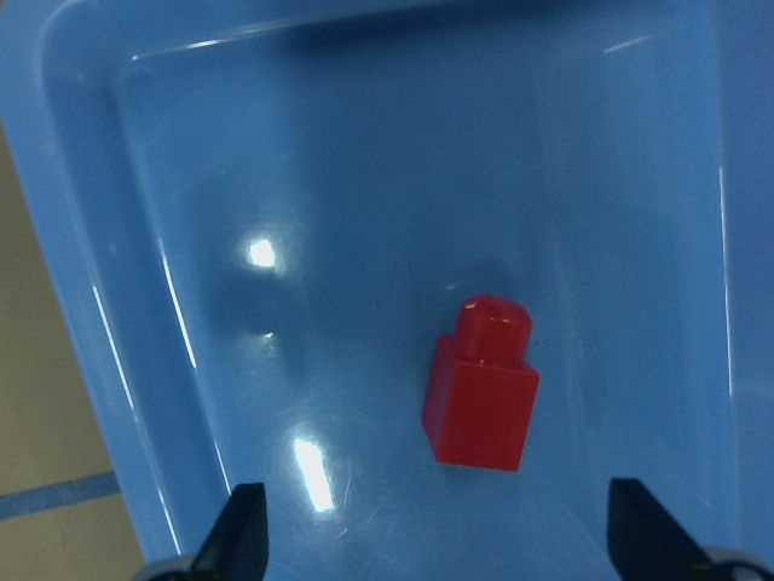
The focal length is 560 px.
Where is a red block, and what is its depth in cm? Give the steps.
Pixel: (479, 400)
Edges: (465, 465), (502, 299)
Apparent size = sqrt((502 - 465)^2 + (465 - 299)^2) = 170 px
Real size: about 6.0 cm
Distance = focal length * real size / apparent size = 560 * 6.0 / 170 = 19.8 cm
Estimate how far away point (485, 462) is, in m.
0.198
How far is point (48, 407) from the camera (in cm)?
20.4
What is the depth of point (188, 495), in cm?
20.0
